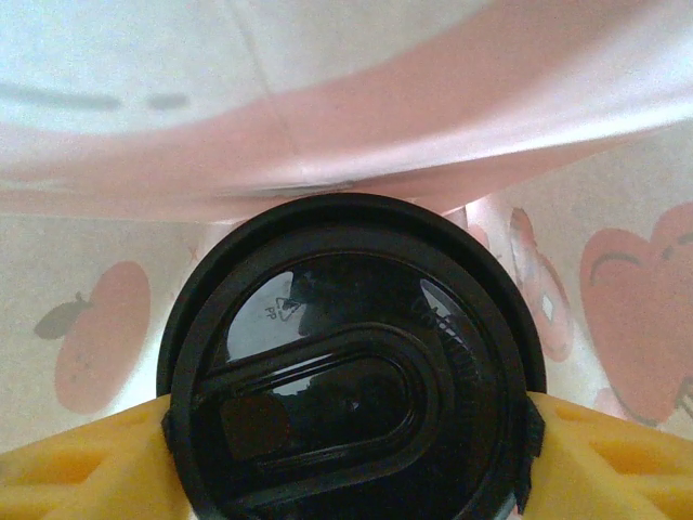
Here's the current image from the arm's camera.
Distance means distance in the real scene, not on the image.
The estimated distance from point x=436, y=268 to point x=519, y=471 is 0.045 m.
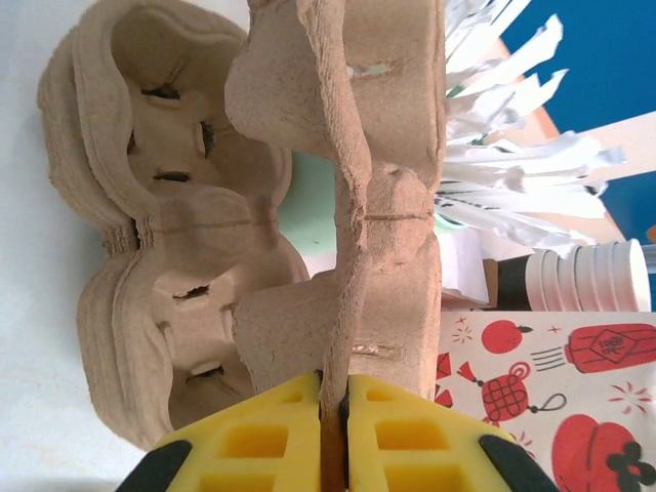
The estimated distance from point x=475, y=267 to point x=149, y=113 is 0.384 m.
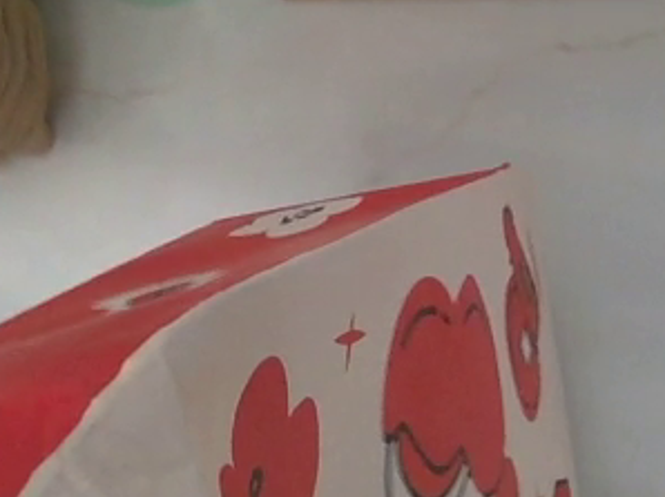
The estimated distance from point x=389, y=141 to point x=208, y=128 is 0.093 m.
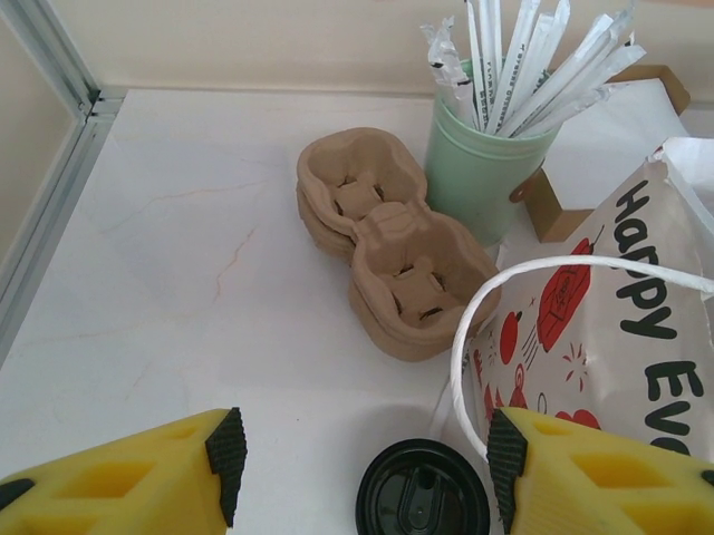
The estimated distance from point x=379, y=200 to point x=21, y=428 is 0.371 m.
